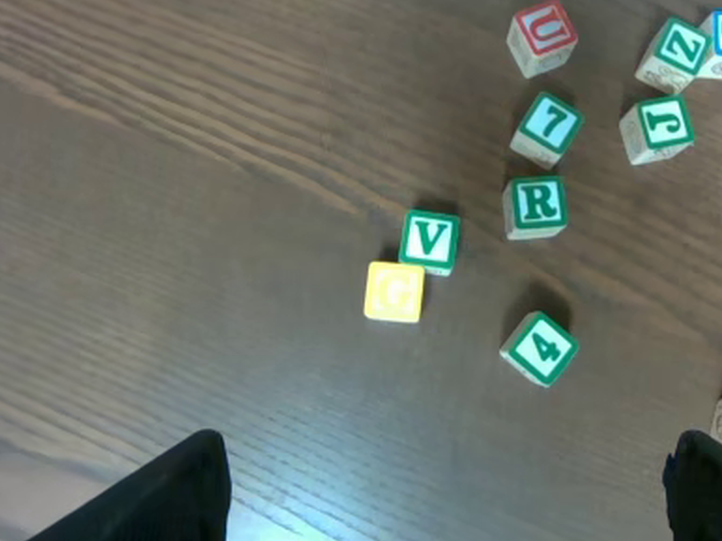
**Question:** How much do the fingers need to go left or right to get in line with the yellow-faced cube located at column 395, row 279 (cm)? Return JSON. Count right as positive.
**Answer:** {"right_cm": -2.6}

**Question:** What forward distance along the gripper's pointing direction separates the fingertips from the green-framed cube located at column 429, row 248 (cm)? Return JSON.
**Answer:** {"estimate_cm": 23.2}

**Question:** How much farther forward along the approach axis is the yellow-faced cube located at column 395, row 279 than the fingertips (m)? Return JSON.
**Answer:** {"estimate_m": 0.220}

